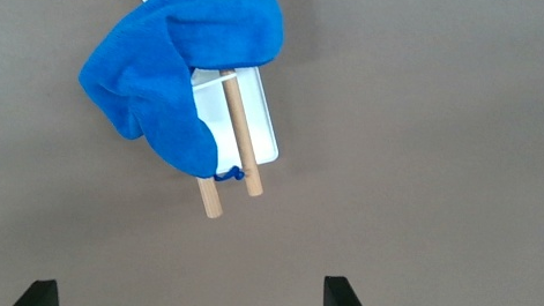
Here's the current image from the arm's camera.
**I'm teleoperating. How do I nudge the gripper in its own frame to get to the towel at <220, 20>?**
0.008 metres right / 0.123 metres up / 0.214 metres forward.

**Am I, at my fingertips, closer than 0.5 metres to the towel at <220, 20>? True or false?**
True.

